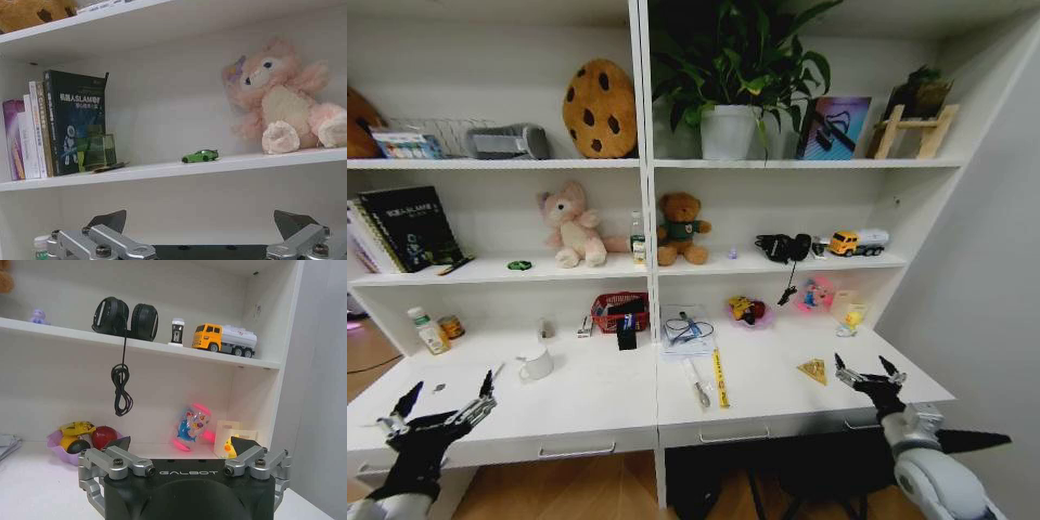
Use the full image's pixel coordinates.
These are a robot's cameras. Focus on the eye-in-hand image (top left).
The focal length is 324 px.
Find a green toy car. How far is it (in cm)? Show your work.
Position in the image: (200, 156)
Opposite edges: (181, 158), (218, 154)
Size in the image = sqrt((218 - 181)^2 + (158 - 154)^2) = 37 px
Real size ≈ 8.0 cm
Depth = focal length * real size / size in the image = 324 * 8.0 / 37 = 70.1 cm
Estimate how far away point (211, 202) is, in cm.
87.2
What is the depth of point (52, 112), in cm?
78.2
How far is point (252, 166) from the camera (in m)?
0.60
